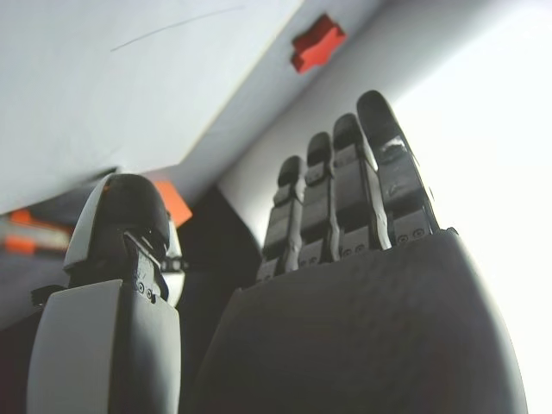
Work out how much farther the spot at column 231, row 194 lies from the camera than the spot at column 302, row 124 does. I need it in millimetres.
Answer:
96 mm.
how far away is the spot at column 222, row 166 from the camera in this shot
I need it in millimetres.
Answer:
416 mm.
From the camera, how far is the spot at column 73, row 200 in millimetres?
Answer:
222 mm.
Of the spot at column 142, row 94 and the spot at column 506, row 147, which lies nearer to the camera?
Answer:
The spot at column 142, row 94.
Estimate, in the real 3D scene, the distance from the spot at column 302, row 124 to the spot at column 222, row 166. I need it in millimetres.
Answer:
133 mm.
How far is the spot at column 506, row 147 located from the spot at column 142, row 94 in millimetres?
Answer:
361 mm.
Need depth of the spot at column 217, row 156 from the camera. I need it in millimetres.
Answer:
361 mm.
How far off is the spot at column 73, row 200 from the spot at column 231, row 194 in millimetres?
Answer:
266 mm.
